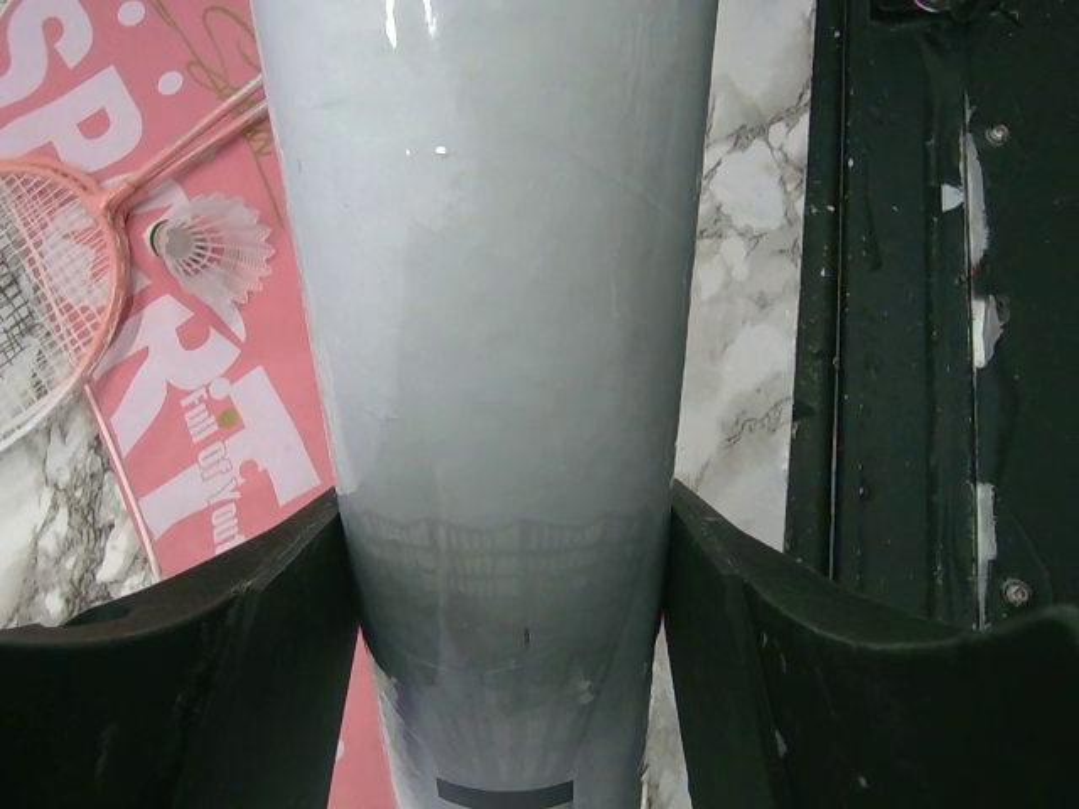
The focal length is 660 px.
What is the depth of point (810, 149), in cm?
37.5
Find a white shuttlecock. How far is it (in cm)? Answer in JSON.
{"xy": [211, 245], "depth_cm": 41.2}
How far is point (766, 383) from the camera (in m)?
0.342
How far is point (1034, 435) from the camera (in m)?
0.311
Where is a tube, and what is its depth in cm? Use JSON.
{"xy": [493, 155], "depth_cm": 7.5}
